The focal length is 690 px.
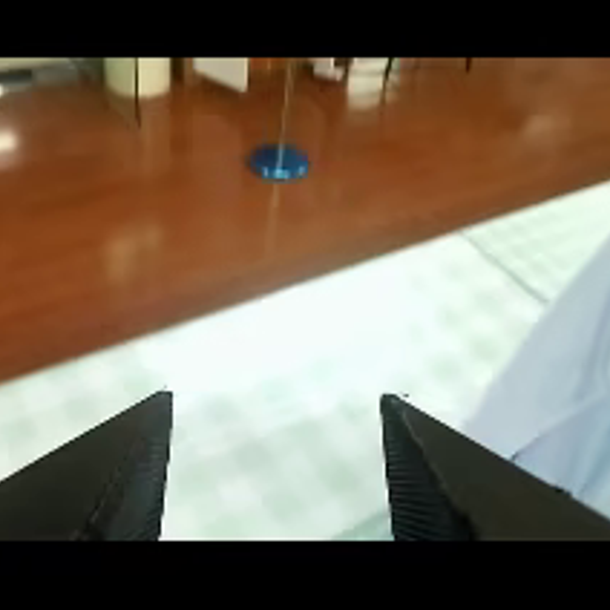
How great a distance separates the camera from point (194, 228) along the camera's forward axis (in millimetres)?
1112

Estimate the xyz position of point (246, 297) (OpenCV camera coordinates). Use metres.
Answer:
(-0.087, -0.011, 1.019)

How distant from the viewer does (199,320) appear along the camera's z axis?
96.0 cm

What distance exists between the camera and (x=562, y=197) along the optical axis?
4.253 feet

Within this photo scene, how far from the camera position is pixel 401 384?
3.041 ft

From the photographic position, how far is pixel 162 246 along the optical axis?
107.2 cm

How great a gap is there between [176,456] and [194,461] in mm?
21

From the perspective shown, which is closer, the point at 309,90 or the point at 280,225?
the point at 280,225

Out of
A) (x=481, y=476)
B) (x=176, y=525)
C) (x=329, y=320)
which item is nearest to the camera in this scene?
(x=481, y=476)

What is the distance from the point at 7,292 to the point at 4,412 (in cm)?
21.5

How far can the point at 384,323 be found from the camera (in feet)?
3.30

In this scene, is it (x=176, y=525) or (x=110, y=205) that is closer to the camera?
(x=176, y=525)

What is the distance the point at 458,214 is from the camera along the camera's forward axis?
48.66 inches

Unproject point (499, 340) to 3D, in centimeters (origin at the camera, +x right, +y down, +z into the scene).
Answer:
(28.1, 5.2, 100.8)

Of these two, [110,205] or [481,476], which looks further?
[110,205]

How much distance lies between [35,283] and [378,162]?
67.2cm

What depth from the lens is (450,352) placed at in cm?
98.0

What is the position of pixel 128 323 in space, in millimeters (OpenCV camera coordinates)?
(-245, 26, 950)

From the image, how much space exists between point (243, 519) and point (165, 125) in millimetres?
856

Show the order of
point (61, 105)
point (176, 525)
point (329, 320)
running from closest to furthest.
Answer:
point (176, 525)
point (329, 320)
point (61, 105)

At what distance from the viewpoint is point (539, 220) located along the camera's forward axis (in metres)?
1.23

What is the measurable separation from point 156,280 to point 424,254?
429 millimetres

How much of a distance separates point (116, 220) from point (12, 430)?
419 millimetres
